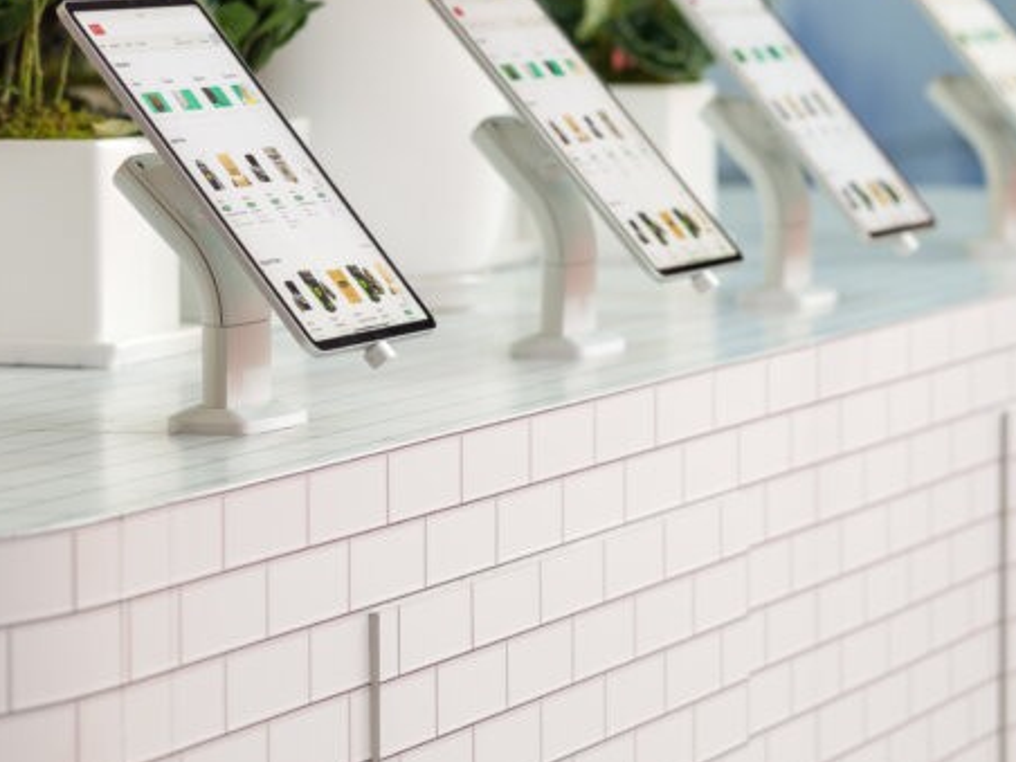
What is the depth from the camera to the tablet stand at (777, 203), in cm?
257.8
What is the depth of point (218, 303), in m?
1.895
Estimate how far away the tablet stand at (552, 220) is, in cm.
226.0
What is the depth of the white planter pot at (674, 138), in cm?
303.1
